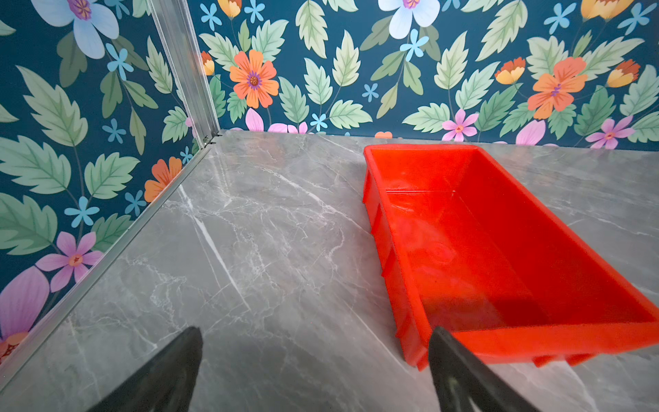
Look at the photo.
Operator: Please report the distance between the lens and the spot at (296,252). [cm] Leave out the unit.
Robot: 23.6
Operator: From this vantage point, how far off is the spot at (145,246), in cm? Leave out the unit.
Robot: 24.4
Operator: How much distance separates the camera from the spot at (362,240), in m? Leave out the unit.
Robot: 0.246
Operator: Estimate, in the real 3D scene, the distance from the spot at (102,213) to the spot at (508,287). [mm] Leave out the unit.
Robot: 445
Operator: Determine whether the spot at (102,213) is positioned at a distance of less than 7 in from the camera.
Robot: No
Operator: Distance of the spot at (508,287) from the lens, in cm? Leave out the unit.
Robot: 20.0
